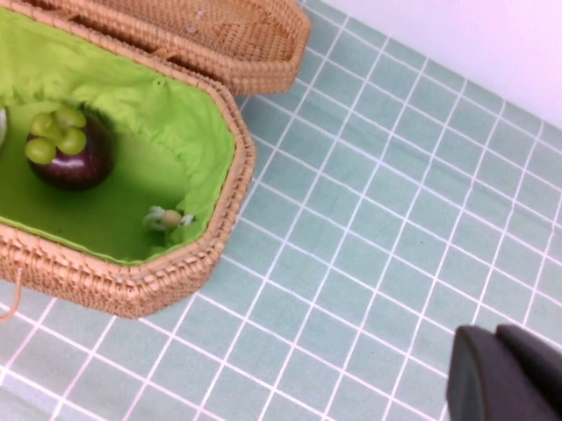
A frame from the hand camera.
Prompt: point (268, 50) vs point (96, 393), which is further away
Use a full sentence.
Response: Of the pair point (268, 50) and point (96, 393), the one farther out is point (268, 50).

Prompt: How much distance separates the camera from point (195, 139) in inches? Use a full sentence.
Response: From where the picture was taken, point (195, 139) is about 17.5 in away.

Prompt: how far away is point (268, 50) from point (380, 103)
(Unit: inches) Use a full sentence.
Response: A string stretched from point (380, 103) to point (268, 50) would measure 5.1 in.

Prompt: Do you think point (380, 103) or point (118, 46) is closer to the camera? Use a full sentence.
Response: Weighing point (380, 103) against point (118, 46) for camera distance, the nearer is point (118, 46).

Prompt: Out of point (183, 63) and point (529, 13), which one is the farther away? Use a full sentence.
Response: Out of point (183, 63) and point (529, 13), the one further from the camera is point (529, 13).

